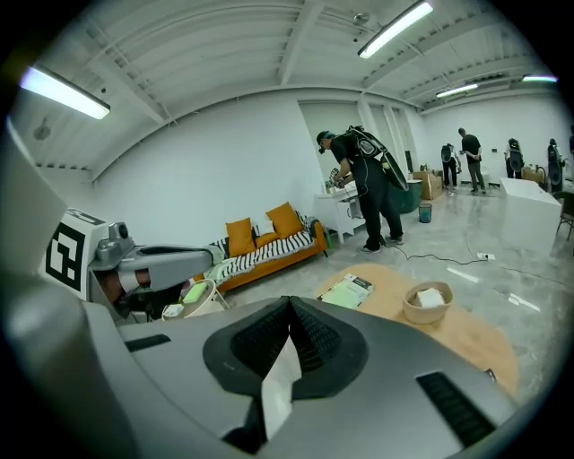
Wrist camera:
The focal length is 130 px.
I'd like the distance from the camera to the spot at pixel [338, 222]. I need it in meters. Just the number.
1.913
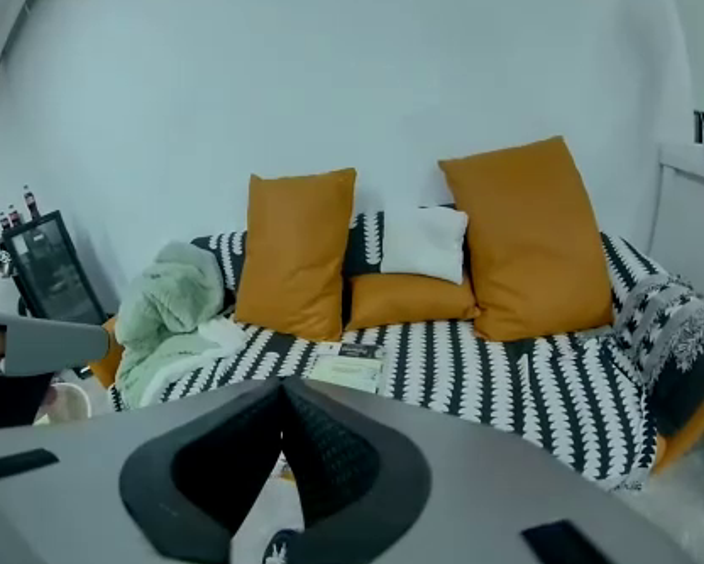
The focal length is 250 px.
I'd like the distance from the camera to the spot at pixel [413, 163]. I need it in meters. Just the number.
0.766
